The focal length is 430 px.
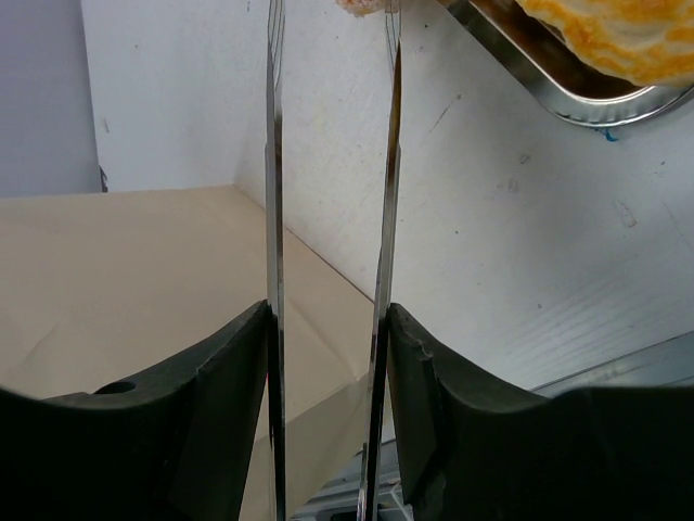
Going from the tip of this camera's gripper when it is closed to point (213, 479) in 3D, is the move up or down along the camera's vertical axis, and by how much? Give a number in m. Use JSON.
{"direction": "down", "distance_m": 0.027}

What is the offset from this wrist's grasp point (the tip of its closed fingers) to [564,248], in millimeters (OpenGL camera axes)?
(115, 26, -62)

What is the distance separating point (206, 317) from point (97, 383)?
78mm

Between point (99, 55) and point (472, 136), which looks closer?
point (472, 136)

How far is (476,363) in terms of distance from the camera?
0.935ft

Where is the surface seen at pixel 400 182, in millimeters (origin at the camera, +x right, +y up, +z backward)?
(35, 55, -277)

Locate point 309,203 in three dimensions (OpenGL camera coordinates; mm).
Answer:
(-32, 54, -361)

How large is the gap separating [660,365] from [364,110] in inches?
8.54

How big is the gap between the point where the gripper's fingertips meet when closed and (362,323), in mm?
183

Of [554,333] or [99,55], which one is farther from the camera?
[99,55]

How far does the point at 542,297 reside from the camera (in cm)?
23.1

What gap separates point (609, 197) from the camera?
0.615 ft

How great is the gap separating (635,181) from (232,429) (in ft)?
0.604

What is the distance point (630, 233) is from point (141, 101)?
58.1cm

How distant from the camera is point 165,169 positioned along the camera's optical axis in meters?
0.583

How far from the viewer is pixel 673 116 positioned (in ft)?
0.527

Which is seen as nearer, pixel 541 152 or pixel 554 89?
pixel 554 89

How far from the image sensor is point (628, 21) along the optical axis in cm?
12.8

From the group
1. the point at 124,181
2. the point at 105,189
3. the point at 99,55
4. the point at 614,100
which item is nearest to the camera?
the point at 614,100

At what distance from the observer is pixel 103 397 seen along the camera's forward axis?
0.069 m

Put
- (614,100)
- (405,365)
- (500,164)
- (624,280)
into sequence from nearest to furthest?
(405,365), (614,100), (624,280), (500,164)

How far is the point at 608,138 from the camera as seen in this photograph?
0.580 feet

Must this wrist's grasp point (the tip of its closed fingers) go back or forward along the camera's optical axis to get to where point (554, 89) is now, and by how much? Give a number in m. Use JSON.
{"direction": "forward", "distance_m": 0.030}

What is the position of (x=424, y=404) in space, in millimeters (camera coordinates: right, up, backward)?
(15, -27, -84)

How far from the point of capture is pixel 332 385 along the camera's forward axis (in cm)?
28.4

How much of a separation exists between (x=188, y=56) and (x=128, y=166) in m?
0.351

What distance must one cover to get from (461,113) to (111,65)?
57.5cm
